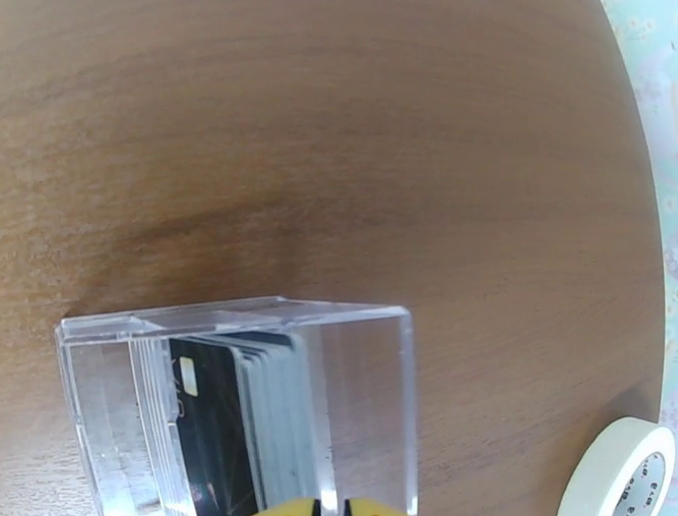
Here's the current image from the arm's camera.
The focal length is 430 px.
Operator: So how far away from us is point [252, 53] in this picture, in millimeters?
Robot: 168
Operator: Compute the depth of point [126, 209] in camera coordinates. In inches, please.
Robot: 6
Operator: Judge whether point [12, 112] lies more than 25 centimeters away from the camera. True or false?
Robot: false
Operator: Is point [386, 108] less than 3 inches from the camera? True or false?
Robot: false
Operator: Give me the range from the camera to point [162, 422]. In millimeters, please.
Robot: 143
